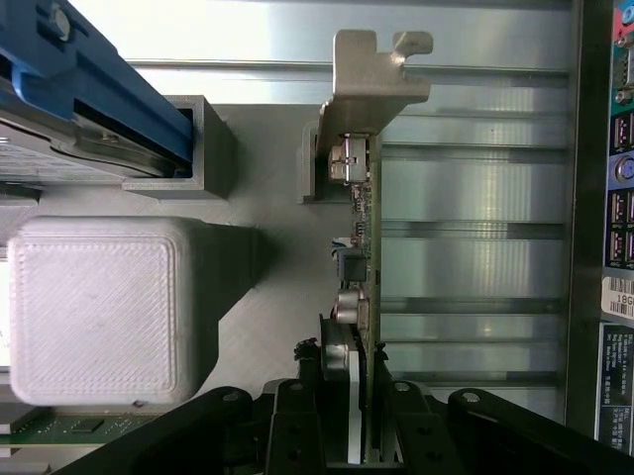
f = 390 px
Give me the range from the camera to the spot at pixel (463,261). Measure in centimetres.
Looking through the camera, the spot at pixel (463,261) is about 20.2 cm away.
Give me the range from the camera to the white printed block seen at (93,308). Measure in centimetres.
Looking through the camera, the white printed block seen at (93,308) is about 5.5 cm away.
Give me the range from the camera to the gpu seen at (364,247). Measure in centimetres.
Looking through the camera, the gpu seen at (364,247) is about 13.2 cm away.
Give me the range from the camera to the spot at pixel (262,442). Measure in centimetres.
Looking through the camera, the spot at pixel (262,442) is about 9.8 cm away.
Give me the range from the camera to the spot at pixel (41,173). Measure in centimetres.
Looking through the camera, the spot at pixel (41,173) is about 15.1 cm away.
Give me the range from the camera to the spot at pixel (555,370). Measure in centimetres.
Looking through the camera, the spot at pixel (555,370) is about 20.4 cm away.
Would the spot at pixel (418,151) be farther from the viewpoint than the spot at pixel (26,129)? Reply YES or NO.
YES
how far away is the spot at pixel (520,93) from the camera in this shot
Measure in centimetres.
Along the camera's viewing axis, the spot at pixel (520,93) is 19.8 cm out.
